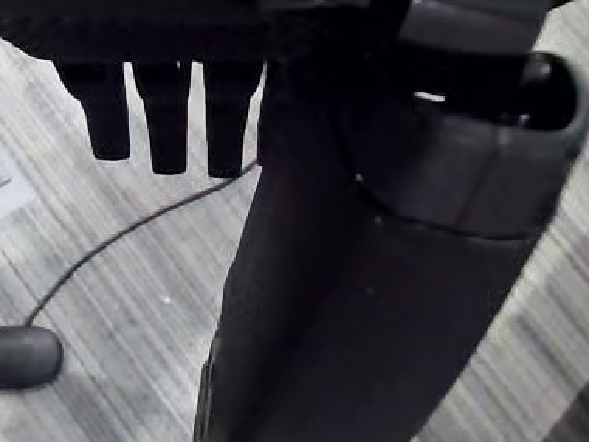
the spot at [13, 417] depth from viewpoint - 0.489 m
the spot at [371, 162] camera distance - 0.060 m
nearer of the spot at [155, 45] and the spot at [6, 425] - the spot at [155, 45]
